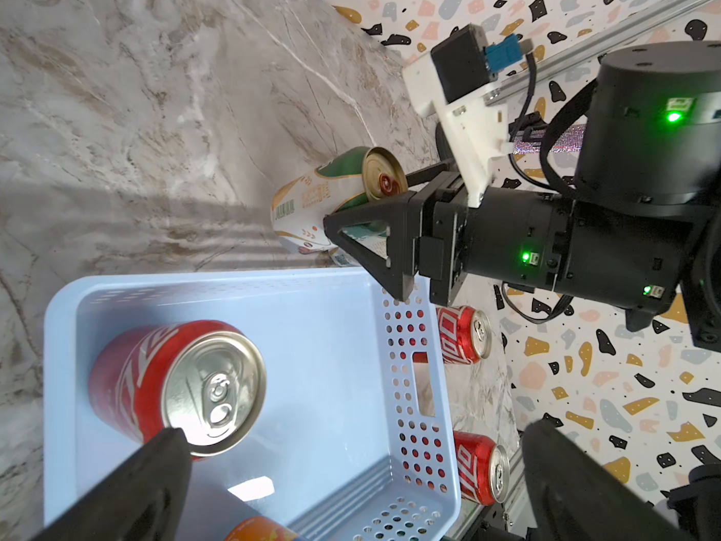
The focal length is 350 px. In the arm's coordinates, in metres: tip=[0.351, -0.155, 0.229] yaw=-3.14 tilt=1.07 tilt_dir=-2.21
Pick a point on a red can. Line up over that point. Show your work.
Red can: at (135, 377)
Going straight down, the gripper lands at: (193, 412)
Error right in the image ≈ -0.022 m
Error up in the image ≈ 0.014 m
Image right, in the arm's axes = (cos(yaw), sin(yaw)) = (cos(-3.14), sin(-3.14)) = (-1.000, -0.002)
Image up, in the arm's axes = (-sin(yaw), cos(yaw)) = (0.002, -1.000)
Move = error right × image right + error up × image up = -0.022 × (-1.000, -0.002) + 0.014 × (0.002, -1.000) = (0.022, -0.014) m
Goal = tip + move = (0.351, -0.155) + (0.022, -0.014) = (0.373, -0.169) m
Length of the move = √(0.022² + (-0.014)²) = 0.026 m
Lined up before the move (within 0.02 m)? 0.026 ≥ 0.02, so no
